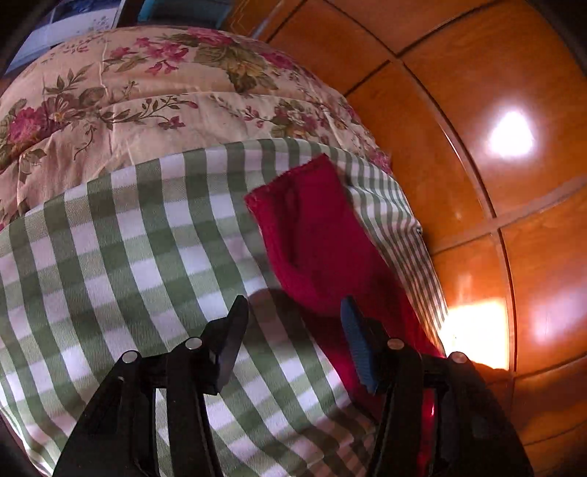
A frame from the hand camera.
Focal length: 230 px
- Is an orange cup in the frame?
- No
- What is the distance between pixel (218, 104) and the garment at (315, 235), measured point to point?
- 0.118 meters
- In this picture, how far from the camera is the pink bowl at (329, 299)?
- Not in frame
- What's the 3D distance pixel (211, 62) to pixel (360, 226)?
- 0.193 meters
- I'm trying to tell which is farther from the camera, the checked cloth at (121, 257) or pixel (255, 78).
- Pixel (255, 78)
